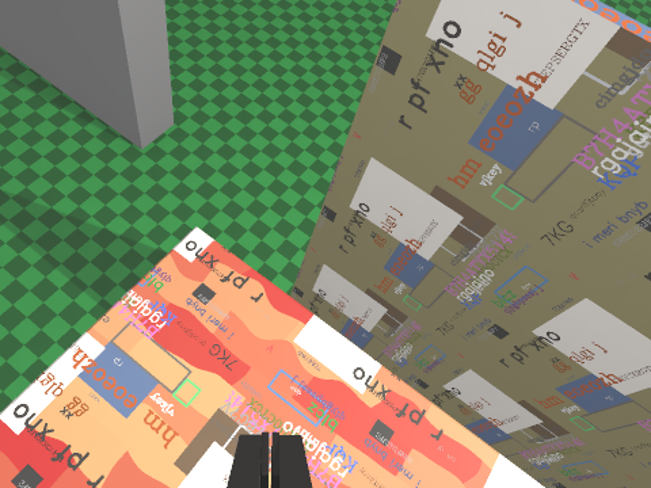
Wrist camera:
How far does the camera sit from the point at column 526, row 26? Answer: 0.495 meters
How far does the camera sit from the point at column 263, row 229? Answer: 1.361 meters
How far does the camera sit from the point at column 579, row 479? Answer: 1.015 meters
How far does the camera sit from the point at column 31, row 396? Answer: 0.330 meters
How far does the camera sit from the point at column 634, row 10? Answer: 2.236 meters
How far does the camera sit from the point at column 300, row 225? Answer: 1.391 meters
